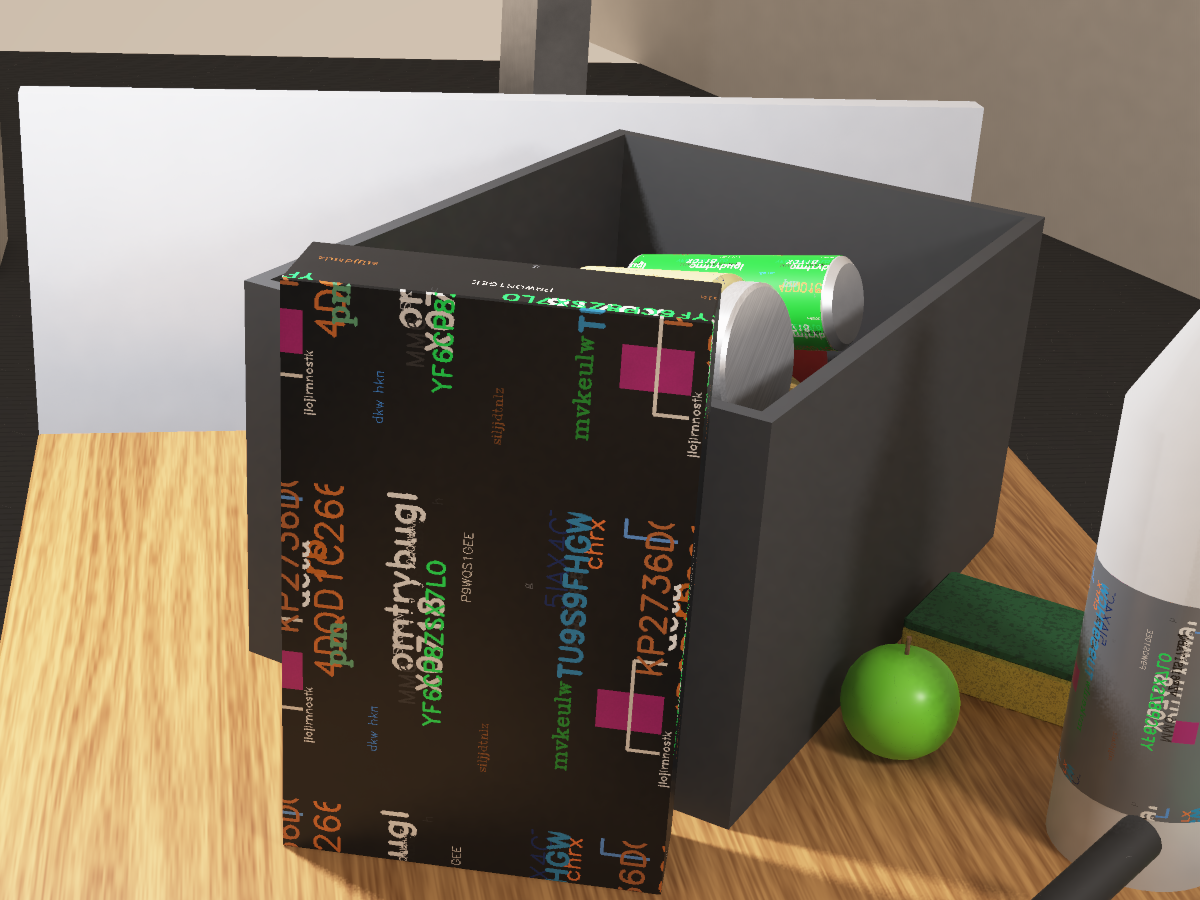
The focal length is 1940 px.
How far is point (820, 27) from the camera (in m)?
4.812
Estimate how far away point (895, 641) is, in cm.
114.2
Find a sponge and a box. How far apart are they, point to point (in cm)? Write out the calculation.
Sponge: at (1000, 644), depth ≈ 107.8 cm
Box: at (488, 558), depth ≈ 85.1 cm
Offset across the image ≈ 27.8 cm
Depth offset = 107.8 - 85.1 = 22.7 cm
Total distance = sqrt(offset across the image^2 + depth offset^2) = sqrt(27.8^2 + 22.7^2) = 35.9 cm
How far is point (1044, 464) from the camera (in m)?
3.116
